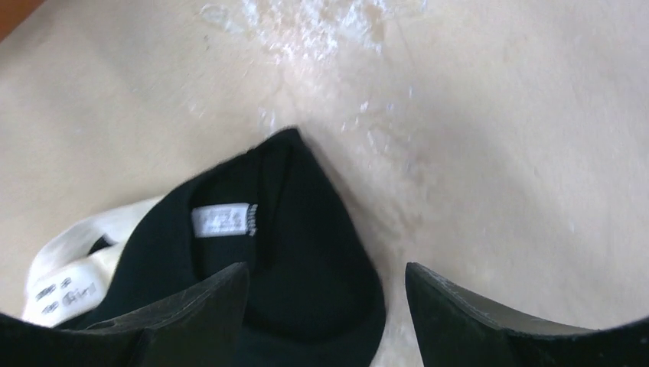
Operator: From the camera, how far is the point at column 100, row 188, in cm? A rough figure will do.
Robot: 24 centimeters
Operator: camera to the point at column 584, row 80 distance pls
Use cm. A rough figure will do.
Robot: 16 centimeters
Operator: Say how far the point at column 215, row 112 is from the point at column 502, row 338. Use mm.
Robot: 193 millimeters
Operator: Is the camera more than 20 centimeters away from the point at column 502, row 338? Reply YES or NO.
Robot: NO
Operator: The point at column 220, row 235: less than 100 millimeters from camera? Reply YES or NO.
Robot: NO
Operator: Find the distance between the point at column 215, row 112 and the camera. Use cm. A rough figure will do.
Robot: 21 centimeters
